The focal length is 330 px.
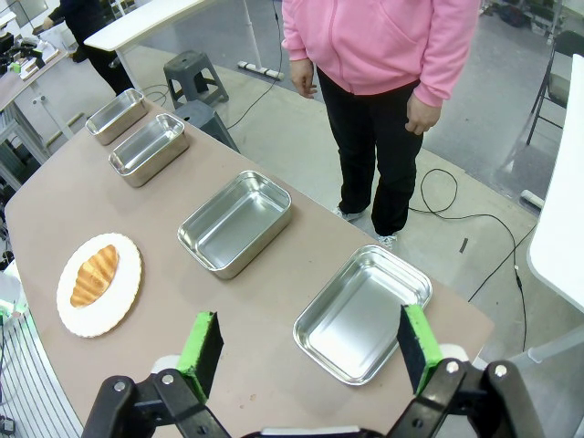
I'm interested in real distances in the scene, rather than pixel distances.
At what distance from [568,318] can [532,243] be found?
3.808ft

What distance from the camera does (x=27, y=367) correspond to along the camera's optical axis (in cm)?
63.2

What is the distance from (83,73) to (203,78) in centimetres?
219.4

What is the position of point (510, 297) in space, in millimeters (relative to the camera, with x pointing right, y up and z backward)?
(1002, -332, -1257)

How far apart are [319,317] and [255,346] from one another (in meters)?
0.108

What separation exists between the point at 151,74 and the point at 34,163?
1638 millimetres

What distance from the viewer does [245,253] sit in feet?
1.661

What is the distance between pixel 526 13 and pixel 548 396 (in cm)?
417.9

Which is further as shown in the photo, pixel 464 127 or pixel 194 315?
pixel 464 127

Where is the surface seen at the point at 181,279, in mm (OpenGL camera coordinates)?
(-197, -95, -554)

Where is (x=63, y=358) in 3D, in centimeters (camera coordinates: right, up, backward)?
(-44.8, -25.9, -49.5)

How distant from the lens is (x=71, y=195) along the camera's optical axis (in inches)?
28.80

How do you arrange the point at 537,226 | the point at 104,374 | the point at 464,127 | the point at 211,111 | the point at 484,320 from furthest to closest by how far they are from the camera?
the point at 464,127 > the point at 211,111 > the point at 537,226 > the point at 104,374 > the point at 484,320

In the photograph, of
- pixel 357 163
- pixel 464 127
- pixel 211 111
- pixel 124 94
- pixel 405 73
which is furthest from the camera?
pixel 464 127

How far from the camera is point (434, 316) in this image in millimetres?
456

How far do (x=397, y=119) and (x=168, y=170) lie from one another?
621mm

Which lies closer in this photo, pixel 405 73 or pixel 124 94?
pixel 405 73

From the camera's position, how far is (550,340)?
1.099 metres

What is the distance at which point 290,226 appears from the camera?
57.9 centimetres

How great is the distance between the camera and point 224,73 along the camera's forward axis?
262.1 centimetres

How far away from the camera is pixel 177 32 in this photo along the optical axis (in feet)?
11.334

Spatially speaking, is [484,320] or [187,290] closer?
[484,320]

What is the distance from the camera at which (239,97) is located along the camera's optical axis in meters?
2.378
